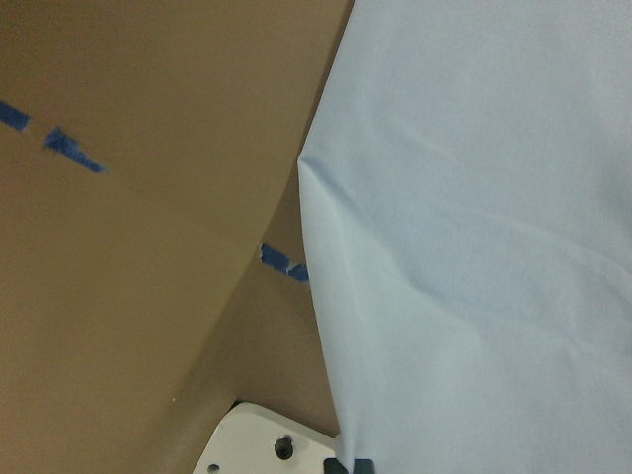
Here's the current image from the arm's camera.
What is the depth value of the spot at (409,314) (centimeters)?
Close to 18.4cm.
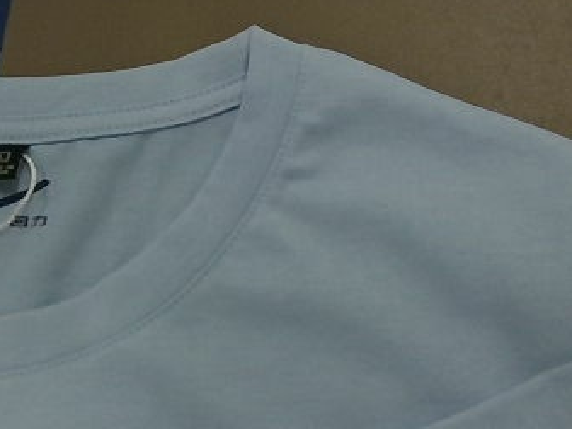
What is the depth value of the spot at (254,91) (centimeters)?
Close to 25.6cm.
